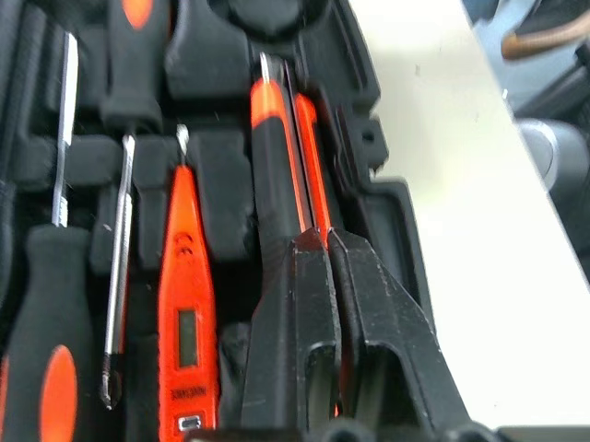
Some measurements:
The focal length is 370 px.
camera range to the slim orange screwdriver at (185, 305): 4.4 inches
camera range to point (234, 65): 5.9 inches
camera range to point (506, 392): 5.2 inches
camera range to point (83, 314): 4.3 inches
